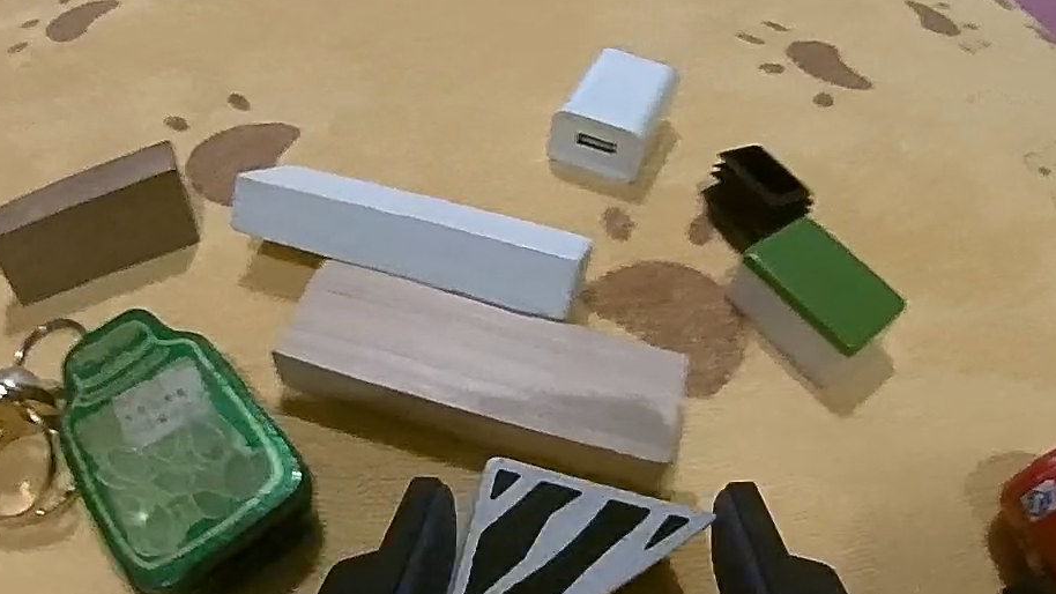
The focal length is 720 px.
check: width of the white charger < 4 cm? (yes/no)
Yes.
